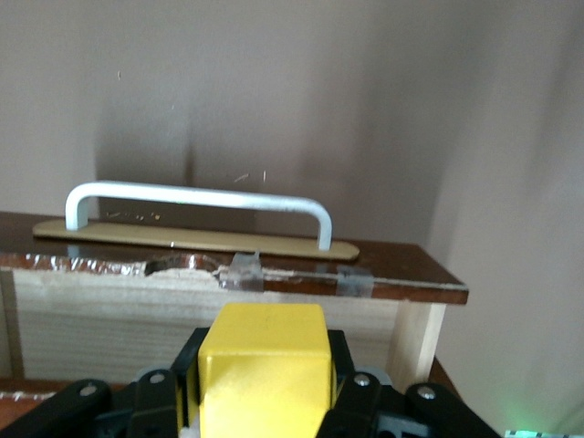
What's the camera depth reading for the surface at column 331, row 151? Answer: It's 14.4 inches away.
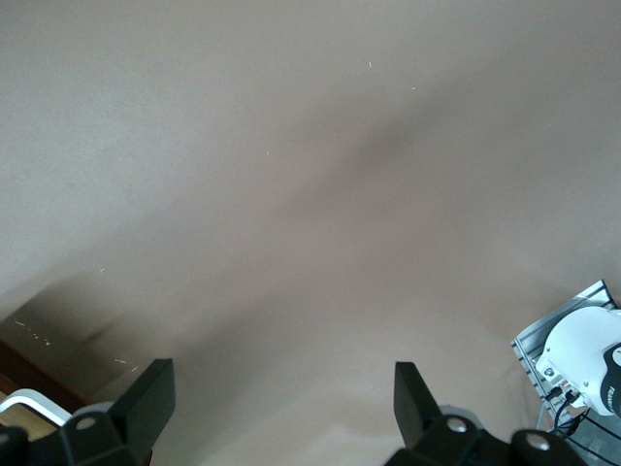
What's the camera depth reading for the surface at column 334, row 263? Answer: It's 22.2 inches away.
